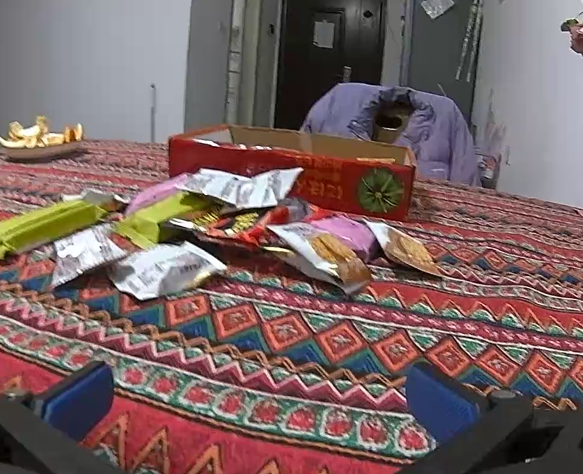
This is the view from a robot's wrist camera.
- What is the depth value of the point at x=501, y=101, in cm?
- about 211.7 centimetres
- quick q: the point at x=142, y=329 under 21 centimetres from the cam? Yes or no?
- no
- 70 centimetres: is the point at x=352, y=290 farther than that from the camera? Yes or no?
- no
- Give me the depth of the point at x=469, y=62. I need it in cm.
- about 288.1 centimetres
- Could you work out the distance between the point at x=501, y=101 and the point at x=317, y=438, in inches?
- about 93.2 inches
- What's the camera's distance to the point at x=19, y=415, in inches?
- about 2.8 inches
